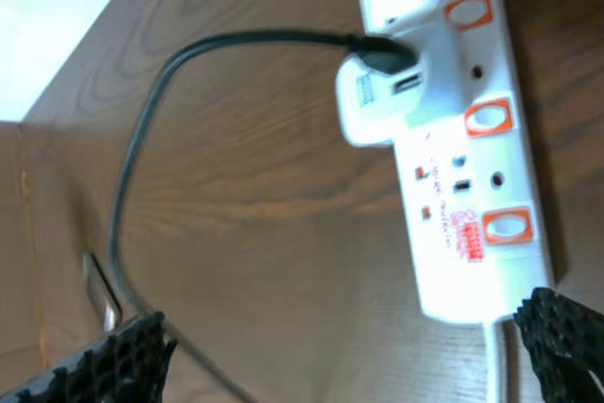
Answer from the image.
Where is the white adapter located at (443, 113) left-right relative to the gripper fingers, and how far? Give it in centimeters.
Right 5.1 cm.
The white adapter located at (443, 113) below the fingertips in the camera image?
No.
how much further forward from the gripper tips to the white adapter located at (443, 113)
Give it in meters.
0.095 m.
